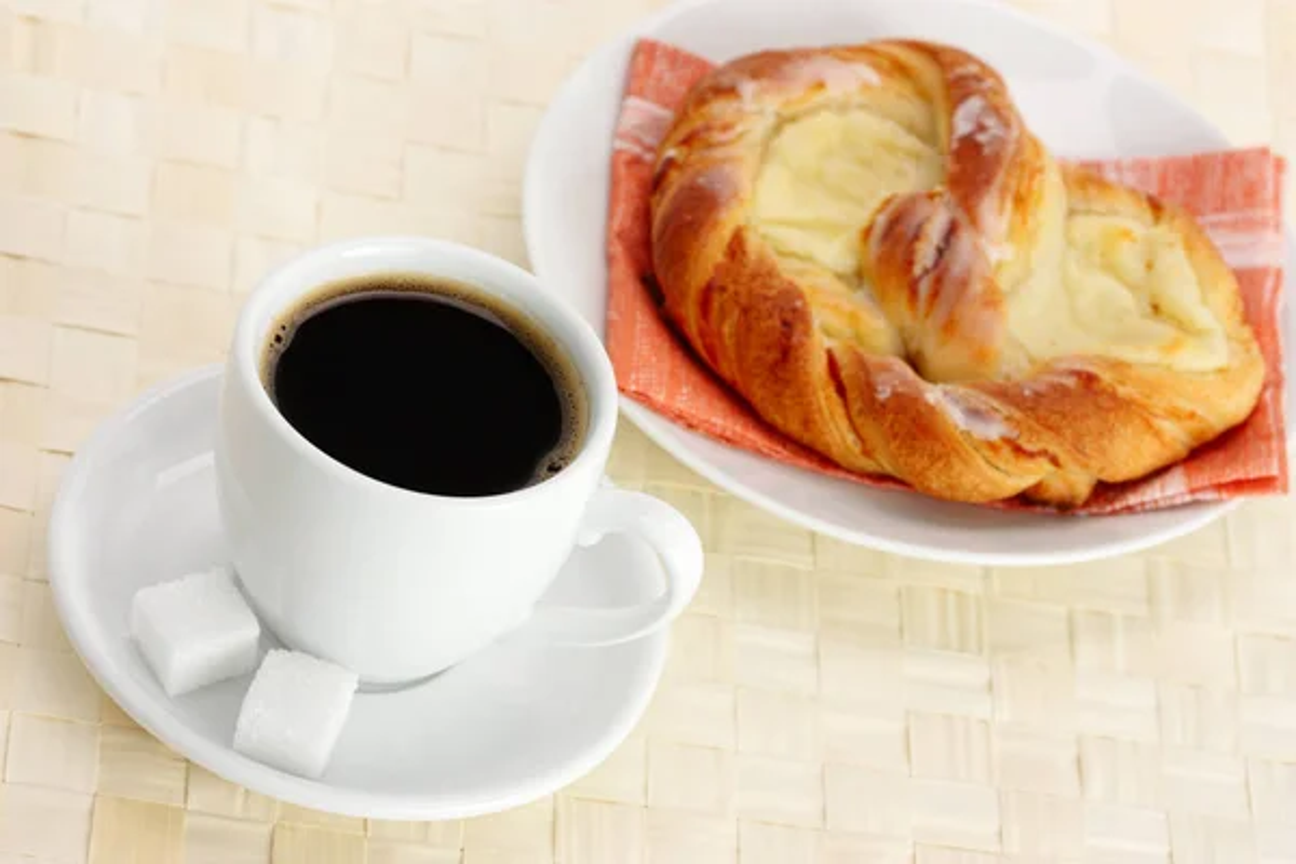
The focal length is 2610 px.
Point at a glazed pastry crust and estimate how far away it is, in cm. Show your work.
Position in the image: (938, 279)
Opposite edges: (662, 145), (1240, 422)
Apparent size = √((1240 - 662)² + (422 - 145)²) = 641 px
Real size ≈ 13.6 cm
Depth = focal length · real size / apparent size = 2610 · 13.6 / 641 = 55.4 cm
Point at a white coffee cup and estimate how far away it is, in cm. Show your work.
Position in the image: (407, 541)
Opposite edges: (221, 420), (679, 610)
Apparent size = √((679 - 221)² + (610 - 420)²) = 496 px
Real size ≈ 8.1 cm
Depth = focal length · real size / apparent size = 2610 · 8.1 / 496 = 42.6 cm
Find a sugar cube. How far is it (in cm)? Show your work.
Position in the image: (195, 629)
Opposite edges: (130, 618), (255, 640)
Apparent size = √((255 - 130)² + (640 - 618)²) = 127 px
Real size ≈ 2.1 cm
Depth = focal length · real size / apparent size = 2610 · 2.1 / 127 = 43.2 cm
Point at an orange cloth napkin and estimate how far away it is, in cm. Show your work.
Position in the image: (731, 422)
Opposite edges: (608, 253), (1275, 338)
Apparent size = √((1275 - 608)² + (338 - 253)²) = 672 px
Real size ≈ 14.5 cm
Depth = focal length · real size / apparent size = 2610 · 14.5 / 672 = 56.3 cm
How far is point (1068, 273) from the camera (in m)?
0.57
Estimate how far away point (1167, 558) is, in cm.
55.0
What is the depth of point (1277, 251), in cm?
59.1
